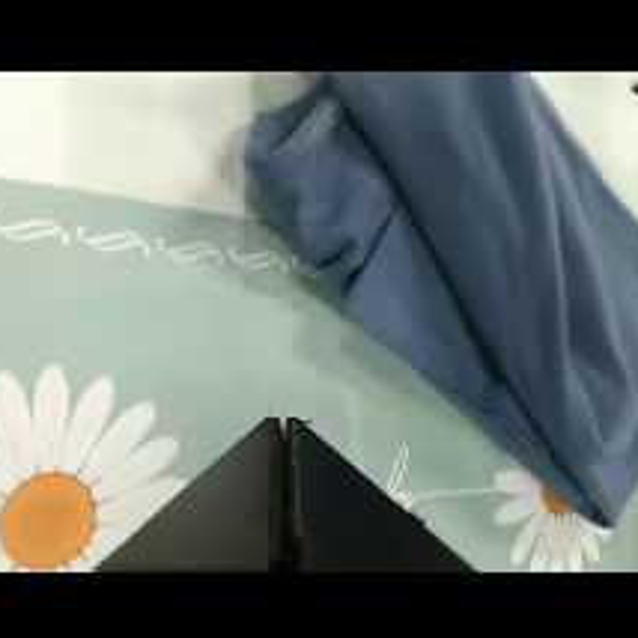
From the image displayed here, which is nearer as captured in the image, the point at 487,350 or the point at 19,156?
the point at 19,156

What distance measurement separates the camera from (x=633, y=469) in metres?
0.441

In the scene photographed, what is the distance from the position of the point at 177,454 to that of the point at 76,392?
53 mm

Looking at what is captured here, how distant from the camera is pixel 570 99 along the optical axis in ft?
1.545

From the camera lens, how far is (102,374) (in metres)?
0.296

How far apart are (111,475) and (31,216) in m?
0.111

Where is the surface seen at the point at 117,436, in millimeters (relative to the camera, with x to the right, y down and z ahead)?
(-85, 50, 298)

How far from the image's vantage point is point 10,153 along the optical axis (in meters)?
0.278

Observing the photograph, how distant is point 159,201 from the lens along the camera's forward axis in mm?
313

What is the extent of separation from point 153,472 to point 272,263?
112mm

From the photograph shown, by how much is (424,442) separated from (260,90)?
202 millimetres

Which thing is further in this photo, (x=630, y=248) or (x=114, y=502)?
(x=630, y=248)

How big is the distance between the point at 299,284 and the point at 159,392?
8.8 cm

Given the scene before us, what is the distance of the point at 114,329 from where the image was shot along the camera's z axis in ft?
0.983

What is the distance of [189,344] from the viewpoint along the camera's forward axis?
31.8 cm

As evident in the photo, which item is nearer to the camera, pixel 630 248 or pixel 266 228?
pixel 266 228

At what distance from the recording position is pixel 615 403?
1.390ft

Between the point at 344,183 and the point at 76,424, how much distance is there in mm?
174

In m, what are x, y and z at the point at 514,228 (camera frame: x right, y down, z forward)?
(0.097, -0.045, 0.359)

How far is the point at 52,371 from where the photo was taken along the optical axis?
0.932ft

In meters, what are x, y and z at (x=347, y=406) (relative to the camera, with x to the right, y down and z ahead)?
(0.014, 0.045, 0.365)
